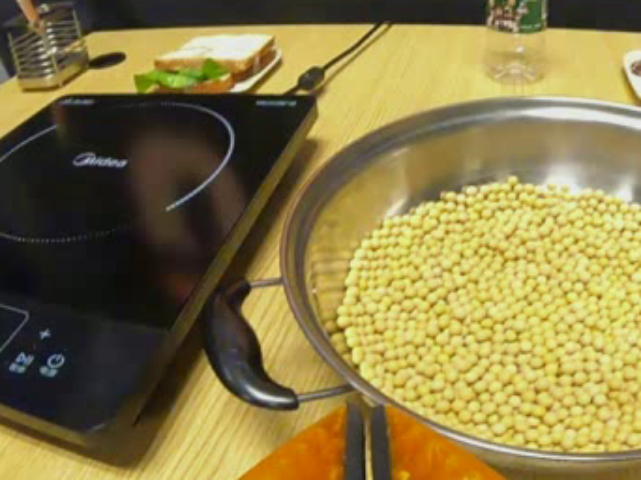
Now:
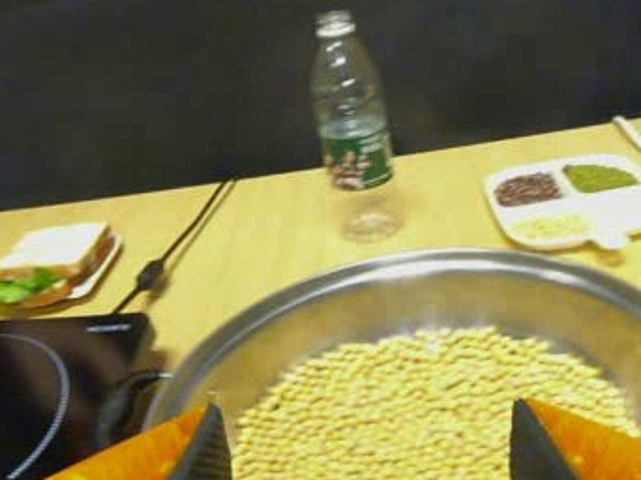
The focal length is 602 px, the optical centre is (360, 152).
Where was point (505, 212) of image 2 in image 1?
[639, 81]
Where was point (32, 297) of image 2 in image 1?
[197, 85]
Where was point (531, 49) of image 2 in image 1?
out of view
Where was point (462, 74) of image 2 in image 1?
out of view
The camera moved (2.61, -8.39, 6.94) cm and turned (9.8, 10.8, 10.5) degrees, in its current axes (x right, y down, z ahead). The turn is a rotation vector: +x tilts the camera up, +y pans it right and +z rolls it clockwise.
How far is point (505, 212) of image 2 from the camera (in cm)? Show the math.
In image 1: (639, 81)
Lens distortion: too large to triangulate
Depth by eye ~ 54.4 cm
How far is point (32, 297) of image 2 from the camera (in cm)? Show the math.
In image 1: (197, 85)
Lens distortion: too large to triangulate
Depth by eye ~ 45.7 cm
